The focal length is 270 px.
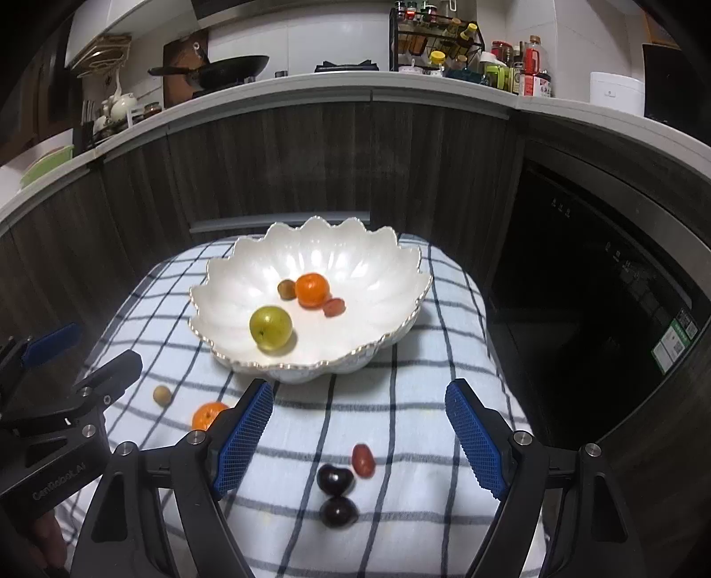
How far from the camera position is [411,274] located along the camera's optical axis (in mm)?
327

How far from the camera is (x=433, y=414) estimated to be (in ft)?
0.77

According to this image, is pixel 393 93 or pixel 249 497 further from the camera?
pixel 393 93

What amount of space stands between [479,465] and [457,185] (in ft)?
2.39

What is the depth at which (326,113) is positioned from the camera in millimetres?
545

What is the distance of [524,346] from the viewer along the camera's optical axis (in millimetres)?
627

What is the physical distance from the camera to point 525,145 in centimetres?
51.8

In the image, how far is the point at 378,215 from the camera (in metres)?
0.73

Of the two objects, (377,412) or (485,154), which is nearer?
(377,412)

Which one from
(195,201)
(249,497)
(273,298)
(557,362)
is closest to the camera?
(249,497)

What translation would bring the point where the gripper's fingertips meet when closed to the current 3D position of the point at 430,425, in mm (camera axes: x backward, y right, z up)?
(-97, 64, -71)

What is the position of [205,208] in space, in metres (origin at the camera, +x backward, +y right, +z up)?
(-0.712, -0.471, 0.299)

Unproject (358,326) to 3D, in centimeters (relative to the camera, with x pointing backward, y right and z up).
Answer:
(-32.4, 0.0, -2.4)

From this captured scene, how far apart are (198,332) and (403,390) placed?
0.21 metres

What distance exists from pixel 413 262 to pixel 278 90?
1.784 ft

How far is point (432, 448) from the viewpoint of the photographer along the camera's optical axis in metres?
0.21

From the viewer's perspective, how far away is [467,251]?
0.79 metres

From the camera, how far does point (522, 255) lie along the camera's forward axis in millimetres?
619

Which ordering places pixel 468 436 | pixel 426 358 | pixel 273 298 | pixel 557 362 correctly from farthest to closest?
pixel 557 362 → pixel 273 298 → pixel 426 358 → pixel 468 436

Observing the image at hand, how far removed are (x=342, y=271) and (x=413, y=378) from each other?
0.652ft

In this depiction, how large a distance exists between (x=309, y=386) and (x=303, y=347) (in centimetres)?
5.0

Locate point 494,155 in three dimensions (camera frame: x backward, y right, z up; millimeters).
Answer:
(-585, 360, 398)

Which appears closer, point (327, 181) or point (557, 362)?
point (557, 362)

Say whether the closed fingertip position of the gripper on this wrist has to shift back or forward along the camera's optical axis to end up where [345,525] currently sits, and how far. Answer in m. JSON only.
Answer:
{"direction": "forward", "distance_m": 0.023}

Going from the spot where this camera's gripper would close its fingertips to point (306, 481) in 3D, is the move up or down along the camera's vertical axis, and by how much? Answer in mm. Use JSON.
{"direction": "down", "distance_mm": 109}

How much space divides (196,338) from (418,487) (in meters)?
0.31

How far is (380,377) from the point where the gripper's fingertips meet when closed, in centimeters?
15.1
